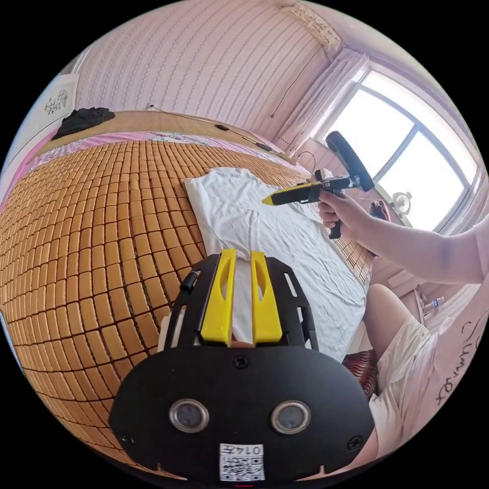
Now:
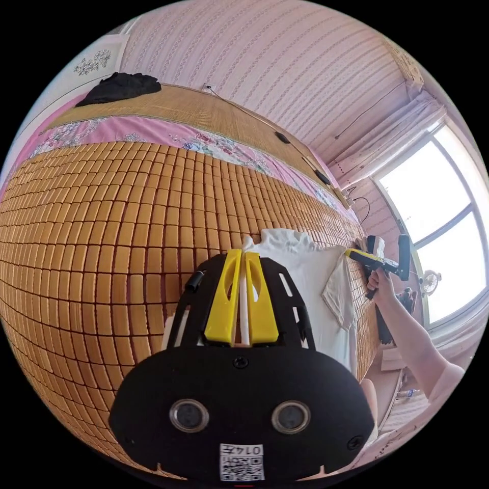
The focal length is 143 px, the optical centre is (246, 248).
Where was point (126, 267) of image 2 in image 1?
[126, 180]
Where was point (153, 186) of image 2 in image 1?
[136, 155]
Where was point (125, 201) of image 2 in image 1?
[121, 162]
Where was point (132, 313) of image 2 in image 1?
[130, 195]
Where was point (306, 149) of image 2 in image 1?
[247, 132]
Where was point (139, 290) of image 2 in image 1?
[135, 186]
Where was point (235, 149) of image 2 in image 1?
[183, 137]
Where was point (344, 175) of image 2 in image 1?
[289, 145]
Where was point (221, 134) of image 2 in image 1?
[171, 131]
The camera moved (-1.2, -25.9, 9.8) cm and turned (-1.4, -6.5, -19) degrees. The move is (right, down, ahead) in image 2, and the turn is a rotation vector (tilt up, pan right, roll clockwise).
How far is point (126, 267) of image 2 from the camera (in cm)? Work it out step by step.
Same point in image 1: (126, 180)
Lens distortion: too large to triangulate
Estimated depth ≈ 15.4 cm
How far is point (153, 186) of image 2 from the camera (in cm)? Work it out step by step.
Same point in image 1: (136, 155)
Lens distortion: too large to triangulate
Estimated depth ≈ 22.3 cm
